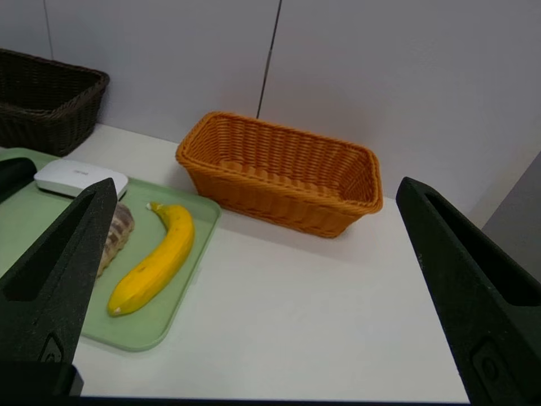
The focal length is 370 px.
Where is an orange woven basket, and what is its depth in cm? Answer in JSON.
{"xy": [292, 176], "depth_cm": 64.1}
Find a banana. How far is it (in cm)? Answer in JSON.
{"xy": [146, 279], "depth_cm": 39.5}
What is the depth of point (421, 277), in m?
0.50
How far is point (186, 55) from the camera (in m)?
0.61
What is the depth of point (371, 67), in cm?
54.5
